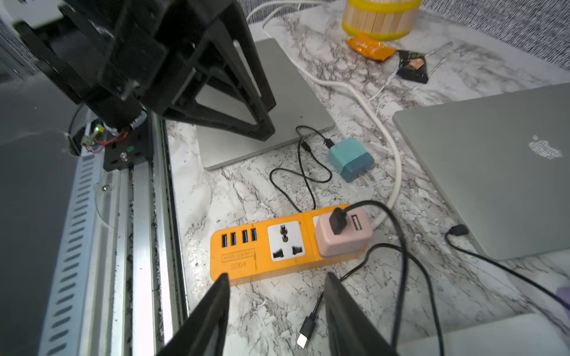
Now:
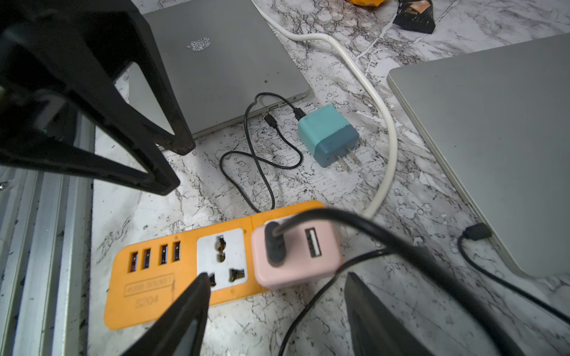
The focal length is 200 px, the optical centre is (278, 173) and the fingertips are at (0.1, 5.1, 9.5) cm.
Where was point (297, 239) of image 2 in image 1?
[347, 221]
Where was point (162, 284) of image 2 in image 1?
[247, 255]
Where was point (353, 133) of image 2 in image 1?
[369, 158]
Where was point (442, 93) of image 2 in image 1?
[434, 131]
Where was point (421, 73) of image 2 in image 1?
[420, 116]
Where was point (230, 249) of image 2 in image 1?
[291, 234]
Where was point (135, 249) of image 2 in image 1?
[224, 232]
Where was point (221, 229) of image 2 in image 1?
[283, 221]
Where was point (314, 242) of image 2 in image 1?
[356, 222]
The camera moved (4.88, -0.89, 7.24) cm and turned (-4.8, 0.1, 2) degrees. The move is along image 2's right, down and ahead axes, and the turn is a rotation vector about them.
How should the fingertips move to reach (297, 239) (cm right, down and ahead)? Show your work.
Same point in image 1: (347, 221)
Lens distortion: small
Without the rotation = (347, 221) rotated by (4.8, -0.1, -2) degrees = (347, 201)
Shift in x = 347 - 297 = 50 px
Pixels from centre = 347 - 278 = 69 px
Depth = (focal length * move right - pixels from centre * move ahead) / shift = (200 * 4.88 - 69 * 7.24) / 50 = (976 - 499.56) / 50 = 476.44 / 50 = 9.5 cm
Right of the camera = (x - centre x) * depth / focal length = (297 - 278) * 9.5 / 200 = 0.9 cm
Down from the camera = (y - centre y) * depth / focal length = (239 - 173) * 9.5 / 200 = 3.1 cm
Offset = (right, down, depth) - fingertips = (0.9, 3.1, 9.5) - (0.1, 5.1, 9.5) = (0.8, -2.0, 0.0) cm
Would closing now pinch that exact spot? no
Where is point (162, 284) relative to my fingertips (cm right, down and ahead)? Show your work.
Same point in image 1: (247, 255)
Lens distortion: small
Without the rotation = (247, 255) rotated by (4.8, -0.1, -2) degrees = (250, 237)
Shift in x = 250 - 162 = 88 px
Pixels from centre = 250 - 278 = -28 px
Depth = (focal length * move right - pixels from centre * move ahead) / shift = (200 * 4.88 - (-28) * 7.24) / 88 = (976 - (-202.72)) / 88 = 1178.72 / 88 = 13.4 cm
Right of the camera ~ -7.8 cm
Down from the camera ~ 7.0 cm
Offset = (right, down, depth) - fingertips = (-7.8, 7.0, 13.4) - (0.1, 5.1, 9.5) = (-7.9, 1.9, 3.9) cm
Would closing now pinch that exact spot? no
